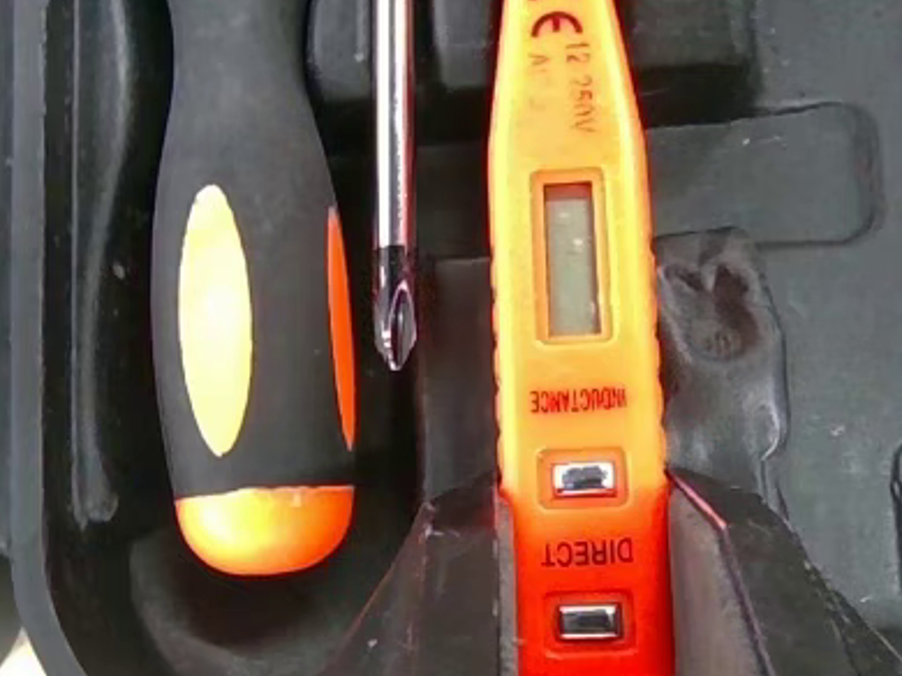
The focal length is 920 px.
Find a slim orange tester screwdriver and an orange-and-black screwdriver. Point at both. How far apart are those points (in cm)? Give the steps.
Slim orange tester screwdriver: at (556, 244), depth ≈ 9.9 cm
Orange-and-black screwdriver: at (248, 267), depth ≈ 10.4 cm
Difference across the image ≈ 3.5 cm
Depth difference = 10.4 - 9.9 = 0.5 cm
Straight-line distance = √(difference across the image² + depth difference²) = √(3.5² + 0.5²) = 3.5 cm
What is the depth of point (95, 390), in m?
0.109
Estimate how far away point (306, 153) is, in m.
0.110
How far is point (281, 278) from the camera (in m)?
0.105
